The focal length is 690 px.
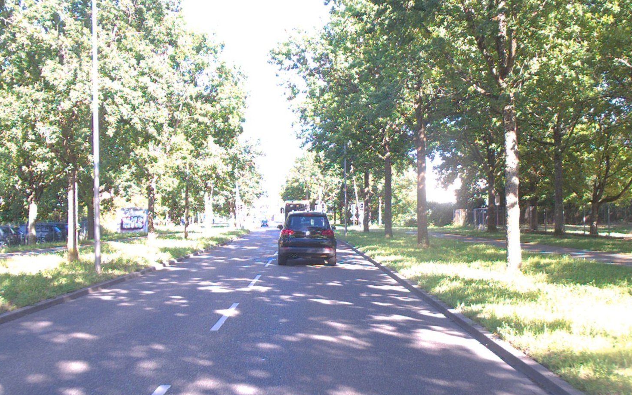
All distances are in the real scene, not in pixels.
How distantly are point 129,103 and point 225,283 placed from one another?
6807mm

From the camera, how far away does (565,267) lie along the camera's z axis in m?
16.8

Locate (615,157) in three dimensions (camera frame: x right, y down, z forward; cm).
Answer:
(1728, -218, 3972)

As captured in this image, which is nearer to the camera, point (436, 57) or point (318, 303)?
point (318, 303)

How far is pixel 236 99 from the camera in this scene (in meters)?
37.0

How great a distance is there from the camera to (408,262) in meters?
19.6

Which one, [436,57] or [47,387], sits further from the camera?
[436,57]

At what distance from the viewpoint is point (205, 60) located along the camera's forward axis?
32.1 metres

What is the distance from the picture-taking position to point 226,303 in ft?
40.0

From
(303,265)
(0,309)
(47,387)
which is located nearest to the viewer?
(47,387)

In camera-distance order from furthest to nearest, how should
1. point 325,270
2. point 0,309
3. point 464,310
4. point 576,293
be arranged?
1. point 325,270
2. point 576,293
3. point 0,309
4. point 464,310

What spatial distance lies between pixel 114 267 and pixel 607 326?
1571 centimetres

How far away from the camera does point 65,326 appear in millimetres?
10380

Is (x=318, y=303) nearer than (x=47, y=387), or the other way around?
(x=47, y=387)

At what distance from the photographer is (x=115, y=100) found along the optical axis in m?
20.0

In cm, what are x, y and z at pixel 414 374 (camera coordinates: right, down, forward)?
(98, 166, 679)

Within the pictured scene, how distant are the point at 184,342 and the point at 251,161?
50.1 metres

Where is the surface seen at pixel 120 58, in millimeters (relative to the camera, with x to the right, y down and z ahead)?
(-6061, -4096, 21780)

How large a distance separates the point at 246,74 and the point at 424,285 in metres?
22.2

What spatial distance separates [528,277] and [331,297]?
4.61 m

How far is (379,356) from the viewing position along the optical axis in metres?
7.59

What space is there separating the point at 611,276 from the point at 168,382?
1067 centimetres

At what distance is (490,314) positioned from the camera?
9838mm
